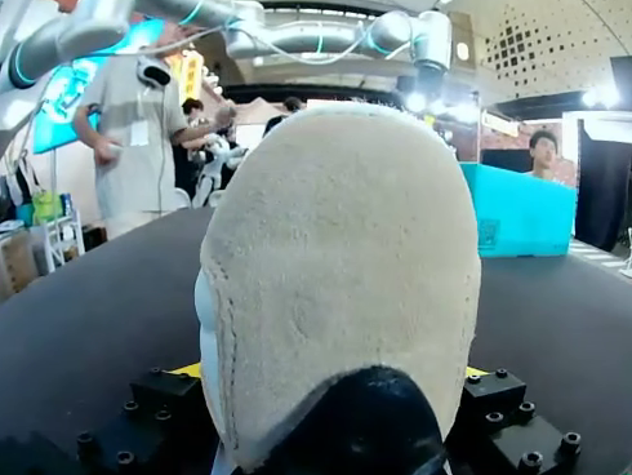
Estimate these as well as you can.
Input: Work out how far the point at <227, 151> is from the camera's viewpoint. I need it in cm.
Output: 294.3 centimetres
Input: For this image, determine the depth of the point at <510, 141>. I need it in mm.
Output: 4822 millimetres
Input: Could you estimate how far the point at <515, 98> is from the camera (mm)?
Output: 4662 millimetres
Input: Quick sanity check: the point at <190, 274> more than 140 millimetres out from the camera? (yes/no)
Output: yes
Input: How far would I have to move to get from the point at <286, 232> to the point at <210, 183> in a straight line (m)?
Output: 3.403 metres
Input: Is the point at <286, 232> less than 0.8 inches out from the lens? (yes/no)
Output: no
